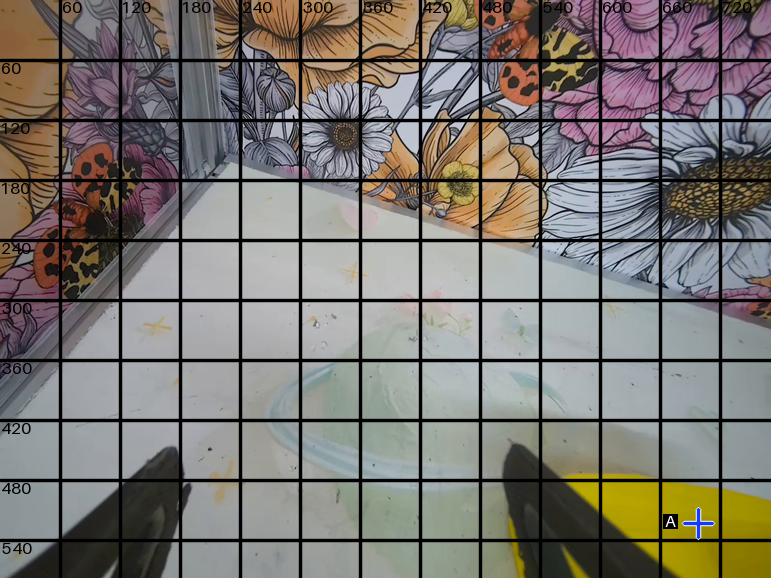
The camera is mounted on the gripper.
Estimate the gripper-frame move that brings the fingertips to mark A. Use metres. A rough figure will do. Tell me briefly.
0.24 m to the right, 0.15 m down and 0.06 m forward in the gripper frame.
